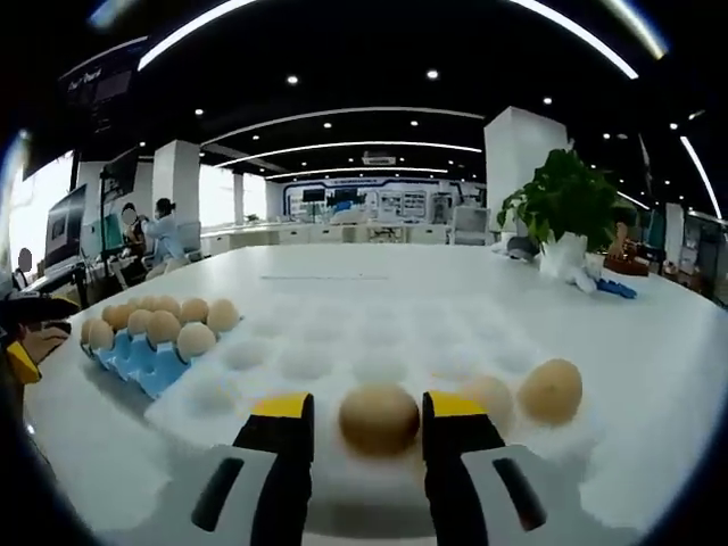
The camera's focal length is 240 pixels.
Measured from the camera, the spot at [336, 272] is 58.0cm away.
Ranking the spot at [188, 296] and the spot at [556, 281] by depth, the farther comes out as the spot at [556, 281].
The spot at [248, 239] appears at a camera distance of 308.5cm.
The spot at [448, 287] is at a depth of 46.2cm.
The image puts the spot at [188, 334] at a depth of 16.5cm.
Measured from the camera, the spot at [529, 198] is 49.1cm away.
